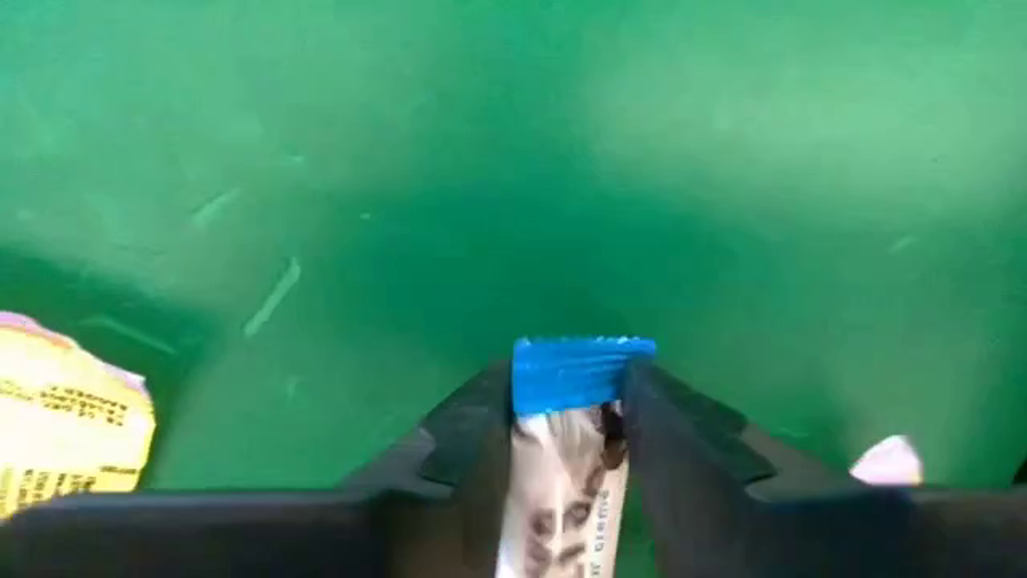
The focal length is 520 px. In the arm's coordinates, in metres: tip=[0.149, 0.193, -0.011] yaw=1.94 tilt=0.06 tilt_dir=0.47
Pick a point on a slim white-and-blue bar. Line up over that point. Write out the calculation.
Slim white-and-blue bar: pixel (565, 434)
Spot straight below the gripper: (571, 378)
Offset right in the picture: about -0.003 m
Offset up in the picture: about 0.001 m
Picture right, in the arm's axes = (cos(yaw), sin(yaw)) = (cos(1.94), sin(1.94)) = (-0.361, 0.933)
Picture up, in the arm's axes = (-sin(yaw), cos(yaw)) = (-0.933, -0.361)
Move = offset right * picture right + offset up * picture up = -0.003 * (-0.361, 0.933) + 0.001 * (-0.933, -0.361) = (0.000, -0.003) m
New position = tip + move = (0.149, 0.193) + (0.000, -0.003) = (0.149, 0.190) m
Length of the move = sqrt(0.000^2 + (-0.003)^2) = 0.003 m
Lined up before moving (within 0.02 m)? 0.003 < 0.02, so yes
